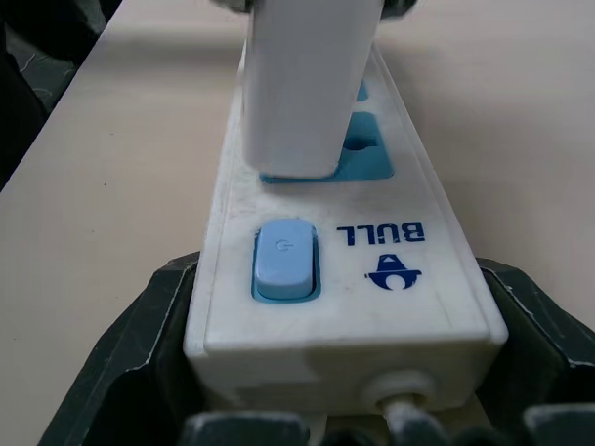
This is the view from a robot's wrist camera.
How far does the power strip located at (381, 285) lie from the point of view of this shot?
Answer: 2.7 in
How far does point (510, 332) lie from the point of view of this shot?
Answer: 2.6 in
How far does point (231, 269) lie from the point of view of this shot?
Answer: 2.9 in
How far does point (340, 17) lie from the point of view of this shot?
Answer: 2.5 in
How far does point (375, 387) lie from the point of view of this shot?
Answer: 2.7 in
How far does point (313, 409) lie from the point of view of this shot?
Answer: 2.9 in
